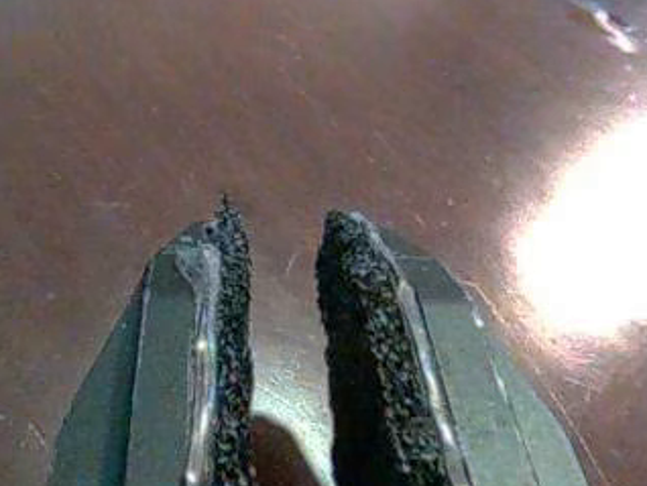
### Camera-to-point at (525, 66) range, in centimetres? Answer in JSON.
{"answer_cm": 24.2}

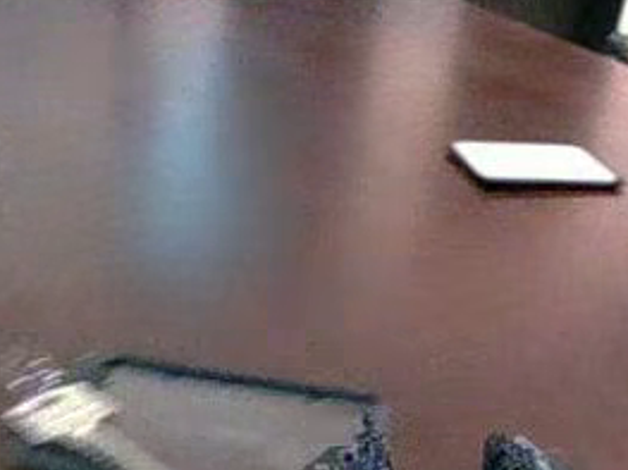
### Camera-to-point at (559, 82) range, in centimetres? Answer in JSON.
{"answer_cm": 80.5}

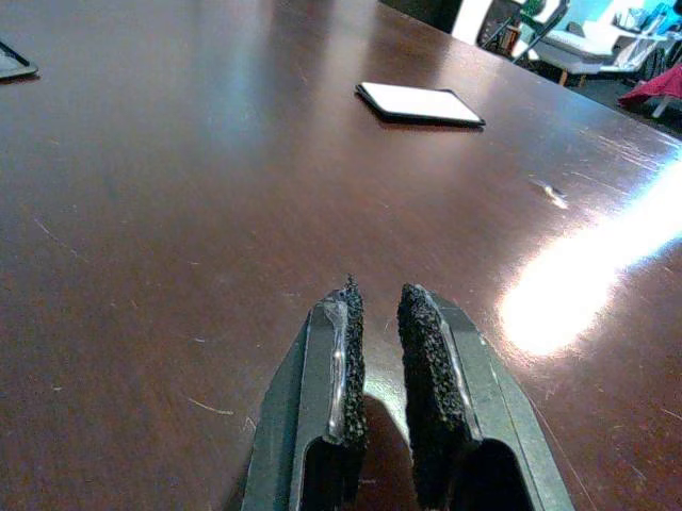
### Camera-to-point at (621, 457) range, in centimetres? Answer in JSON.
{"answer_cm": 12.8}

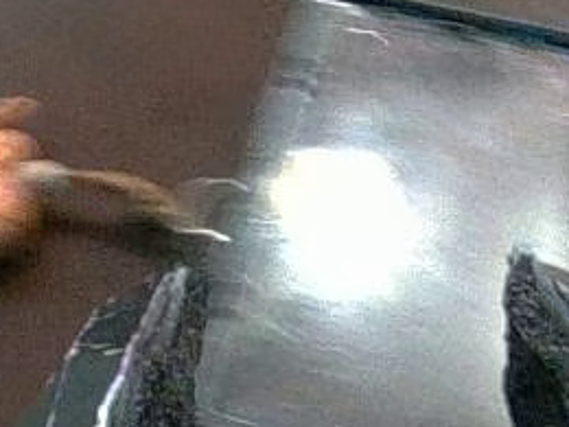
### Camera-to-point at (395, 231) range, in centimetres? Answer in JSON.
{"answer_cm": 15.1}

